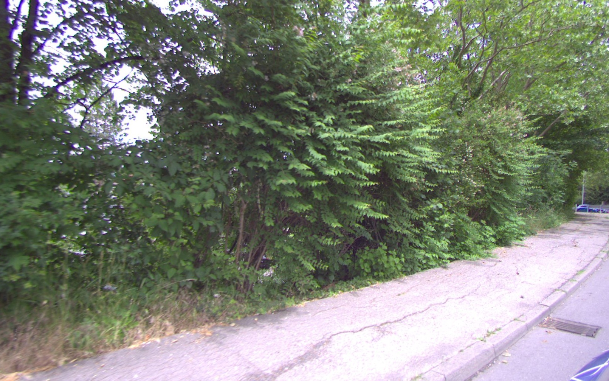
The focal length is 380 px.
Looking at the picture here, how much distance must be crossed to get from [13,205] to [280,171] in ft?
8.32

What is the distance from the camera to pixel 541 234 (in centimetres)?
1216

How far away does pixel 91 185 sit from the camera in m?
3.74

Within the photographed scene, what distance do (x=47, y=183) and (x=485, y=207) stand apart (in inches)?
374

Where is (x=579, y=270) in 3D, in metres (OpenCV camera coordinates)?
(5.09, 1.43, 7.28)

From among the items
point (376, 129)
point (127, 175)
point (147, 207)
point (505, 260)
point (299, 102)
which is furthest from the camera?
point (505, 260)

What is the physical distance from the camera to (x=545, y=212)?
1604cm

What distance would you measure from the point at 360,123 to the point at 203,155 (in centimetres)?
184

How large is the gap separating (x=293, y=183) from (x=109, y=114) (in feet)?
19.2

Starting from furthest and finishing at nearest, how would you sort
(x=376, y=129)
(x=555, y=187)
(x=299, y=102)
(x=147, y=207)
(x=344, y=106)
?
(x=555, y=187)
(x=376, y=129)
(x=344, y=106)
(x=299, y=102)
(x=147, y=207)

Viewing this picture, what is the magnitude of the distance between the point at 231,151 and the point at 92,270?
3276 cm

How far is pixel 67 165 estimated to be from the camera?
10.9 ft

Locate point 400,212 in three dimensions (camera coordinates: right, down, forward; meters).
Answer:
(1.65, 0.36, 6.58)

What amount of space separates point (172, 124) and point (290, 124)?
1368mm

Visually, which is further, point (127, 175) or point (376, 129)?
point (376, 129)

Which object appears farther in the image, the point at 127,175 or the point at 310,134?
the point at 310,134

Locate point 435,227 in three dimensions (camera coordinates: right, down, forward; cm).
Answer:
(244, 68, 721)

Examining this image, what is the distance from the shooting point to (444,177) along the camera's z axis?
8.05m

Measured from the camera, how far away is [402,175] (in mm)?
5639

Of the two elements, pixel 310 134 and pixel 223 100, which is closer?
pixel 223 100

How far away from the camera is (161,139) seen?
416 cm

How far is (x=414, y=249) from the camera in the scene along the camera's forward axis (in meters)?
6.85

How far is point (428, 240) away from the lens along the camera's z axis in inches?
286
